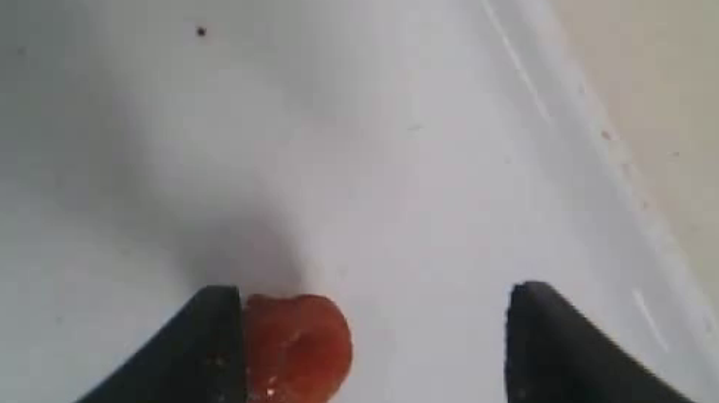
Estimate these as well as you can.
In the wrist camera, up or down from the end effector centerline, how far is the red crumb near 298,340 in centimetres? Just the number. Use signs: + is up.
-1
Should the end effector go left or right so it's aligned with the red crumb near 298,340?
left
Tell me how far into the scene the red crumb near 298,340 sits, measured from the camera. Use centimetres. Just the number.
14
